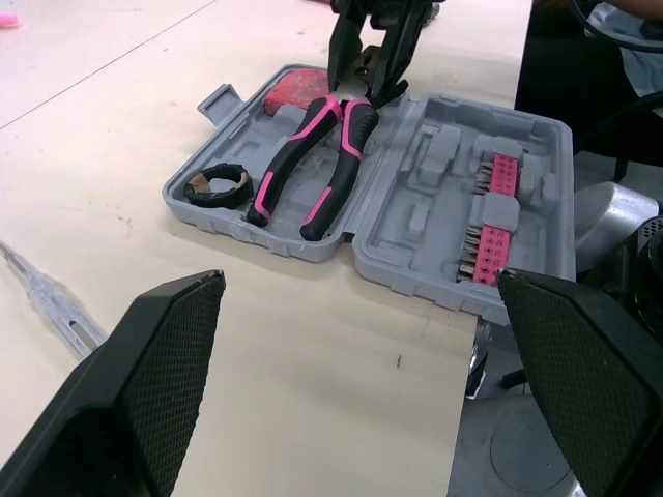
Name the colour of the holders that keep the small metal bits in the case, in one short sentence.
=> The bit holders are pink.
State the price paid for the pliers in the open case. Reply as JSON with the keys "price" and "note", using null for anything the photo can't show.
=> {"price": null, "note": "The price can't be told from the photo."}
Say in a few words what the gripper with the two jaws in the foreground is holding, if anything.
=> Nothing, its jaws are empty.
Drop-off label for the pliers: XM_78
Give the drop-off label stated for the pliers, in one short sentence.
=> The drop-off label for the pliers is XM_78.
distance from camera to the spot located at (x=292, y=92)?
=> 13.2 inches.
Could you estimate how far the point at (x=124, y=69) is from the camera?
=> 15.9 inches.
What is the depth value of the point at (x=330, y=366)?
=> 8.1 inches.
